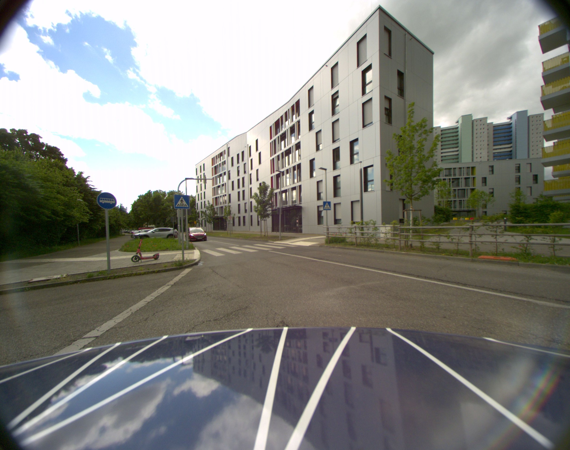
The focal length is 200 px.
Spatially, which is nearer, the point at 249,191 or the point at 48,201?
the point at 48,201

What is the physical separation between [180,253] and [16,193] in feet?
26.2

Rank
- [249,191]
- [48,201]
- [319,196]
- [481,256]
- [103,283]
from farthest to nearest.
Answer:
[249,191] → [319,196] → [48,201] → [481,256] → [103,283]

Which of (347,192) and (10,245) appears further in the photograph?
(347,192)

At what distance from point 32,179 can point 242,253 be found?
42.0 feet

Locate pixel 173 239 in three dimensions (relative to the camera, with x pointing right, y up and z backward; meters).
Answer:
(-13.33, -1.40, -23.75)

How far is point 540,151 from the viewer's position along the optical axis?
1822cm

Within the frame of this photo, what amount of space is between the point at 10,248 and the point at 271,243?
52.7ft

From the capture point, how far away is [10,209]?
398 inches

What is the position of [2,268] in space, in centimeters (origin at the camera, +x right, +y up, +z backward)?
(-1262, -184, -890)

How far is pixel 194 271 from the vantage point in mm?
7830

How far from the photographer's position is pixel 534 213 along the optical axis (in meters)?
14.4

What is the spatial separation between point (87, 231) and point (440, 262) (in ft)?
116

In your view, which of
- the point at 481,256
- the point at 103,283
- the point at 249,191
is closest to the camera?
the point at 103,283

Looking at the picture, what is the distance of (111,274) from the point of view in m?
7.39

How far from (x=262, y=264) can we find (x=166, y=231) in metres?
21.2

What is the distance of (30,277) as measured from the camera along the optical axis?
726 centimetres

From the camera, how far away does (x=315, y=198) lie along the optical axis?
23.2 m

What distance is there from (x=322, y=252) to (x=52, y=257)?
50.7 ft

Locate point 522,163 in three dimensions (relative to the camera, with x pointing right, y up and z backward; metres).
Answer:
(56.95, 15.37, -48.23)

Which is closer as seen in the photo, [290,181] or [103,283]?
[103,283]

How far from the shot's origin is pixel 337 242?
41.9ft

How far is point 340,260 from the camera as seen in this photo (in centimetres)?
855
